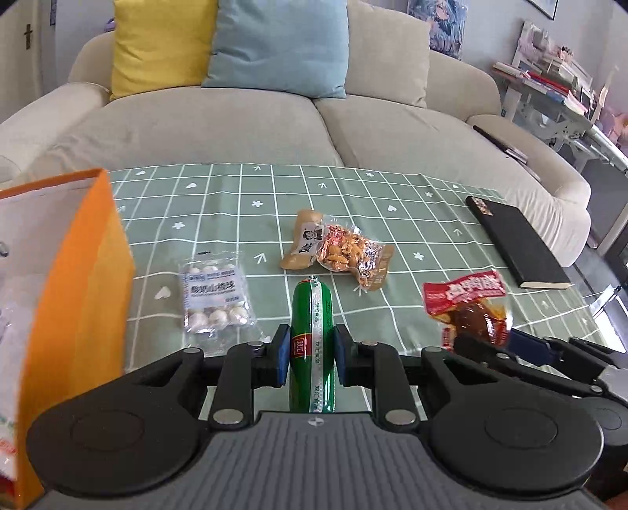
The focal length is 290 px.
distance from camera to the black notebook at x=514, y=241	38.9 centimeters
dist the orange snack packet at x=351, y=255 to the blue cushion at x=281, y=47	75.8 centimeters
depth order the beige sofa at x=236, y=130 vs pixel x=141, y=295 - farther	the beige sofa at x=236, y=130
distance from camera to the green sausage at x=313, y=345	13.2 centimeters
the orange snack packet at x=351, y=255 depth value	28.8 centimeters
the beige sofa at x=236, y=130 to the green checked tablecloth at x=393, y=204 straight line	33.5 centimeters
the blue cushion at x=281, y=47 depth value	69.3 centimeters
